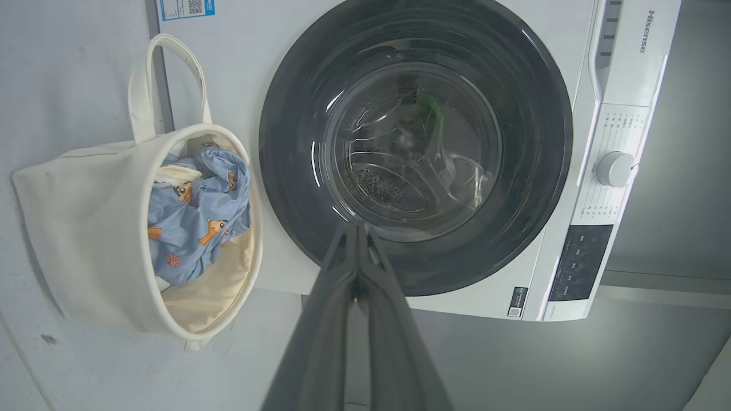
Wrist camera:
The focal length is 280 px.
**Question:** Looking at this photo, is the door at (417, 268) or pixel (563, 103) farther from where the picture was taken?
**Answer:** The door at (417, 268).

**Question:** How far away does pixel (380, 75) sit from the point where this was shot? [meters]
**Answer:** 0.453 m.

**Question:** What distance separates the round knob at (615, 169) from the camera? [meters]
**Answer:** 0.441 m.

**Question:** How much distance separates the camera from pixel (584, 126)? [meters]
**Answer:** 0.427 m.

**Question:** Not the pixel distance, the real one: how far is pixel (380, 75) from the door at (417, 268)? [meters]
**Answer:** 0.337 m.

